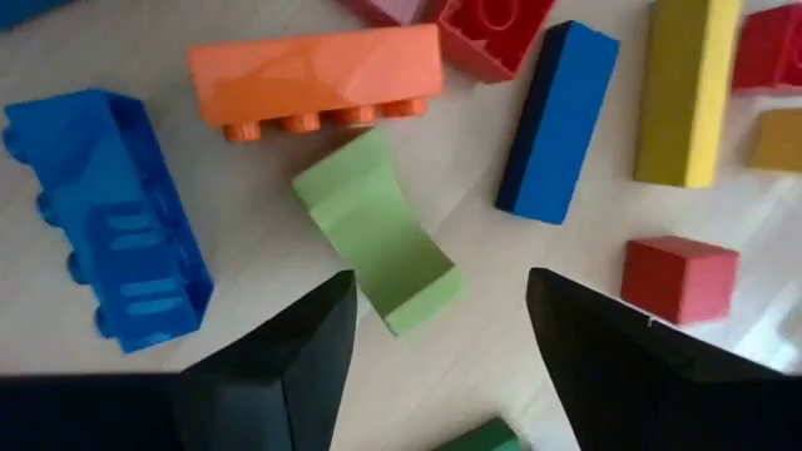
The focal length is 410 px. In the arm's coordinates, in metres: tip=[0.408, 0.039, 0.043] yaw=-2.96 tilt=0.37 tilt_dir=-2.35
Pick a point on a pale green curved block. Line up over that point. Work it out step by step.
Pale green curved block: at (375, 232)
Where the gripper would land: (417, 277)
Gap right in the image: about -0.011 m
Gap up in the image: about 0.013 m
Image right, in the arm's axes = (cos(yaw), sin(yaw)) = (cos(-2.96), sin(-2.96)) = (-0.984, -0.181)
Image up, in the arm's axes = (-sin(yaw), cos(yaw)) = (0.181, -0.984)
Move = gap right * image right + gap up * image up = -0.011 * (-0.984, -0.181) + 0.013 * (0.181, -0.984) = (0.013, -0.011) m
New position = tip + move = (0.408, 0.039) + (0.013, -0.011) = (0.421, 0.028) m
Distance to move = sqrt(0.013^2 + (-0.011)^2) = 0.017 m
Lined up already (within 0.02 m)? 0.017 < 0.02, so yes
